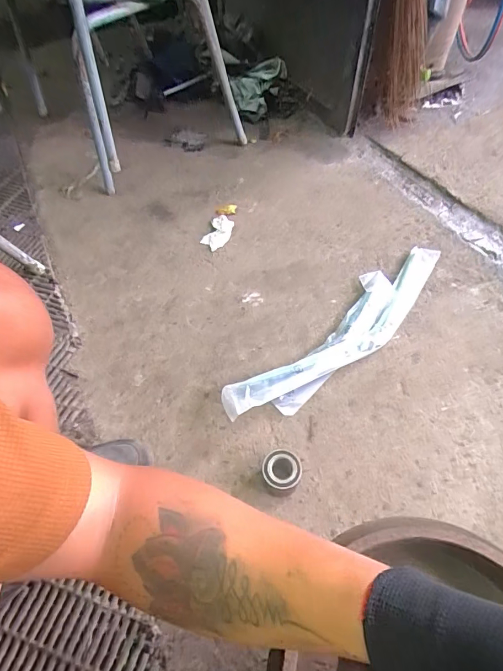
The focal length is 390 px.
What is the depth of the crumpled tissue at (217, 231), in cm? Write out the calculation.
Edges: (227, 216), (209, 250)
True span ≈ 8.9 cm
Span in the image = √((227 − 209)² + (250 − 216)²) = 38 px
Distance from the camera = focal length × true span / span in the image = 390 × 8.9 / 38 = 91.3 cm
